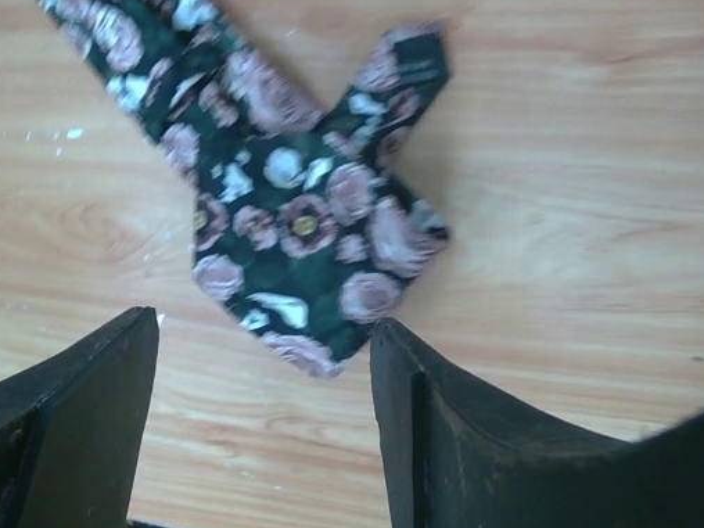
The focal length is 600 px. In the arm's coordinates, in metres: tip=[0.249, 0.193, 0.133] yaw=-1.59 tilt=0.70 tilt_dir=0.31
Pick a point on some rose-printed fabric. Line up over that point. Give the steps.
Rose-printed fabric: at (320, 236)
Where the gripper would land: (325, 254)
Error right in the image ≈ -0.002 m
Error up in the image ≈ 0.007 m
Image right, in the arm's axes = (cos(yaw), sin(yaw)) = (cos(-1.59), sin(-1.59)) = (-0.019, -1.000)
Image up, in the arm's axes = (-sin(yaw), cos(yaw)) = (1.000, -0.019)
Move = error right × image right + error up × image up = -0.002 × (-0.019, -1.000) + 0.007 × (1.000, -0.019) = (0.007, 0.002) m
Target = tip + move = (0.249, 0.193) + (0.007, 0.002) = (0.256, 0.195) m
Distance to move = √(0.007² + 0.002²) = 0.007 m
Already lined up (within 0.02 m)? 0.007 < 0.02, so yes
